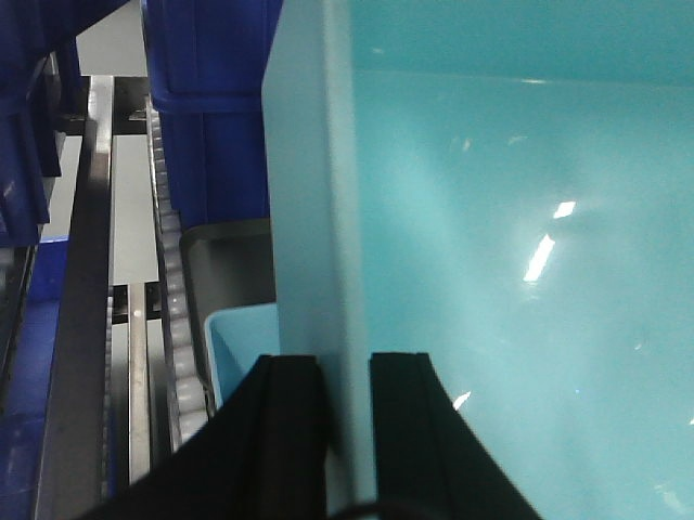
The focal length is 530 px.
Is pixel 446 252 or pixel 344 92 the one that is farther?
pixel 446 252

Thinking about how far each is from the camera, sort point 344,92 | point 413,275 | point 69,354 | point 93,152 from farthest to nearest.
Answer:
point 93,152, point 69,354, point 413,275, point 344,92

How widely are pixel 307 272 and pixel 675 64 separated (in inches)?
8.19

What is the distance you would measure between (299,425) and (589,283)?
0.173 metres

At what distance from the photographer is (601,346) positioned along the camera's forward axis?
8.60 inches

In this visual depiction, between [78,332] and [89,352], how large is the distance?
2.6 cm

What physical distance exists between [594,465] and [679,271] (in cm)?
9.5

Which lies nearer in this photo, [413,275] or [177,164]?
[413,275]

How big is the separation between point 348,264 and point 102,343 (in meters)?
0.437

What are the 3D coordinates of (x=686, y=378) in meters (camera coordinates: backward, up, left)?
(-0.227, -0.060, -0.149)

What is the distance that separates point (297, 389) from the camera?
10.2 cm

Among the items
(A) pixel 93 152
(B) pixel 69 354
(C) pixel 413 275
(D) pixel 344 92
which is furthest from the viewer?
(A) pixel 93 152

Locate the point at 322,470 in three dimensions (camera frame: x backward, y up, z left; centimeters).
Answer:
(-8.8, -3.9, 0.2)

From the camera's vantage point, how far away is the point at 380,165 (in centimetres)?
21.2

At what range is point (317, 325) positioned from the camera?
0.425 ft

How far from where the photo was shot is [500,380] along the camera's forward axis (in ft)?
0.666

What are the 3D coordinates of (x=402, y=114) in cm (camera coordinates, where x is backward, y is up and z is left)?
(-22.1, 5.0, -2.8)

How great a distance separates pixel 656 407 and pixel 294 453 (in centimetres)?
19.5

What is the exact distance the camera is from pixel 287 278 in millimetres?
174

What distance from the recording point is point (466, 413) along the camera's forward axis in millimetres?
195

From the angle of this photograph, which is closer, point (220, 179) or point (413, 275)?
point (413, 275)

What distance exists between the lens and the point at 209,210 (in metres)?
0.647

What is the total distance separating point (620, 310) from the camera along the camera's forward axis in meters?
0.225
